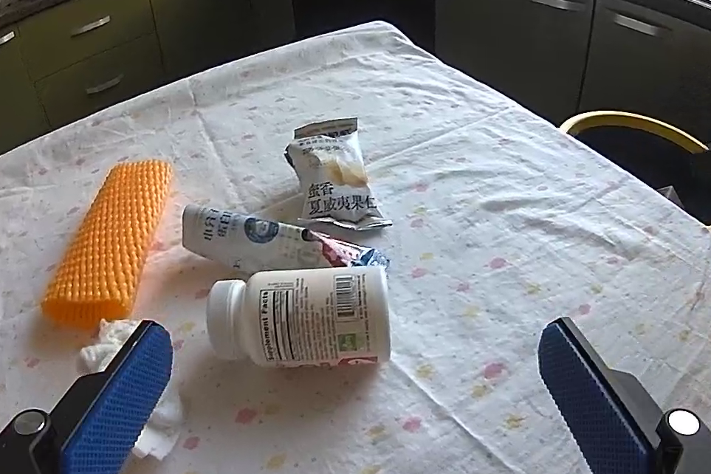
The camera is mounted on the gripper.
> Which arrow key, left or right, moves a cursor on this image from the white tissue toward the snack packet @ (323, 153)?
Right
> Sweeping sideways from the photo's centre, which direction gets you to the white tissue before you hit the edge, left or right?
Left
